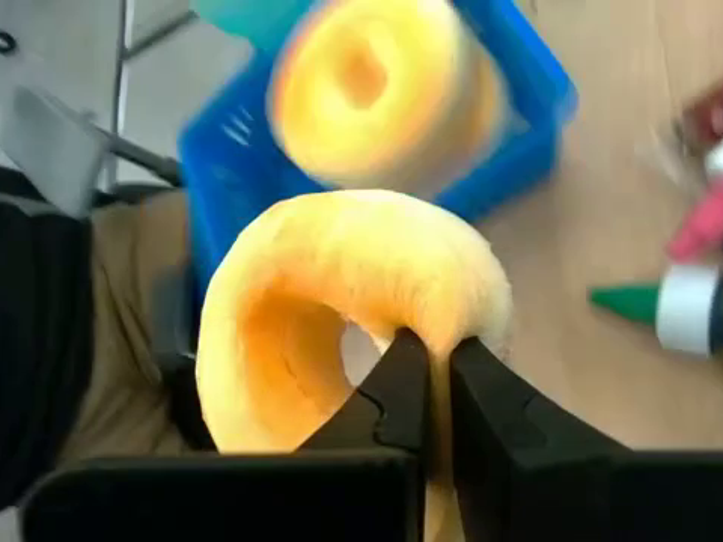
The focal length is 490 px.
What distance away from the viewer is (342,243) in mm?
106

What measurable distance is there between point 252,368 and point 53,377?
0.536 metres

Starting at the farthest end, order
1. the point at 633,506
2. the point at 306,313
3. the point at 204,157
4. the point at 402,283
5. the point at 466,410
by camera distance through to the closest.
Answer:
1. the point at 204,157
2. the point at 306,313
3. the point at 402,283
4. the point at 466,410
5. the point at 633,506

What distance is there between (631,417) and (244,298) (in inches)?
5.32

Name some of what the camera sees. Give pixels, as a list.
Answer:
- soft yellow ring-shaped foam doughnut (348, 307)

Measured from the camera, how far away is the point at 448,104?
15.6cm

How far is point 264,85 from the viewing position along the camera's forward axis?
0.227 meters

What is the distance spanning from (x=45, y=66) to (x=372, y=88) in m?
3.025

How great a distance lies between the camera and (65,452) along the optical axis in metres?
0.571

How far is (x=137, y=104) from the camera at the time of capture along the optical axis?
6.568 ft

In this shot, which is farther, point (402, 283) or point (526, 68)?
point (526, 68)

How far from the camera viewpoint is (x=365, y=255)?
0.103m

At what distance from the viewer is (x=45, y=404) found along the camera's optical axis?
54.4 cm

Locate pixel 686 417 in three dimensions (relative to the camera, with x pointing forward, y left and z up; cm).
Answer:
(15.3, -10.6, -4.8)

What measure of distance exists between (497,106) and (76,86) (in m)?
2.681

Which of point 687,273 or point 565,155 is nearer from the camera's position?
point 687,273

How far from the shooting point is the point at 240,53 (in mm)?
1691

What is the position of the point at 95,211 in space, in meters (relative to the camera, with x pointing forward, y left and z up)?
(0.640, 0.337, 0.076)
